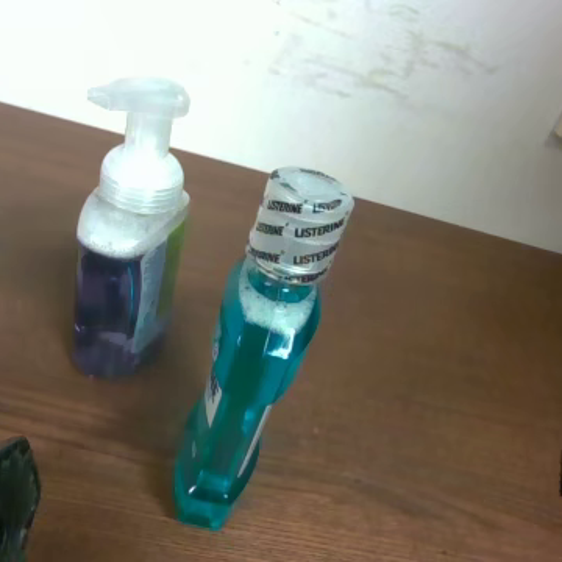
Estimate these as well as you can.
How long is a straight line from the fingertips to the blue mouthwash bottle?
=> 94 mm
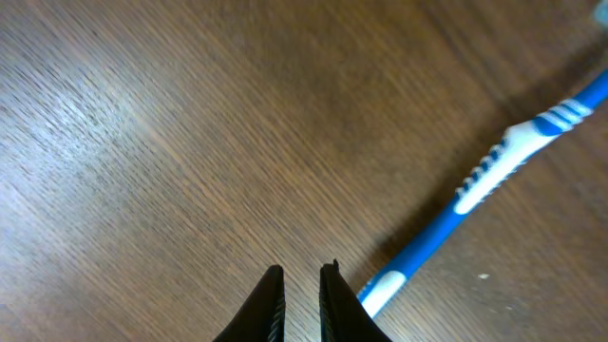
How long is a straight line from the fingertips to the blue-and-white toothbrush located at [476, 185]?
=> 69 mm
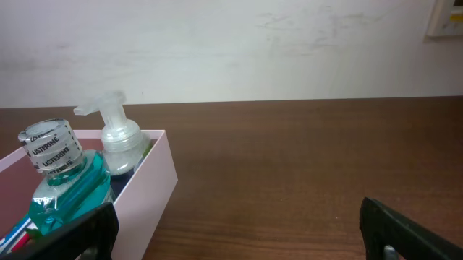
How long is a straight line from the fingertips to the mouthwash bottle located at [61, 183]?
=> 148 mm
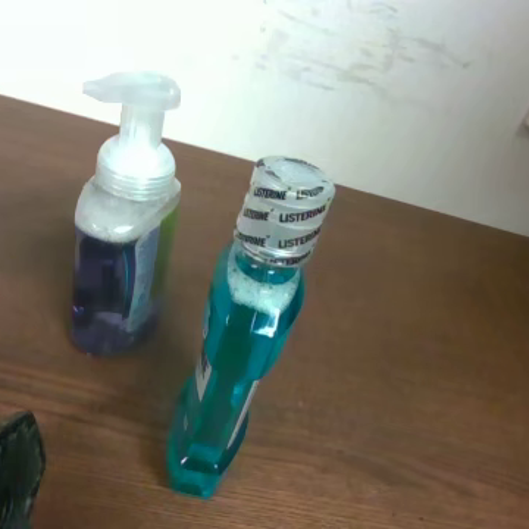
How long is a straight line from the fingertips to the pump bottle located at [124, 221]?
=> 184 mm
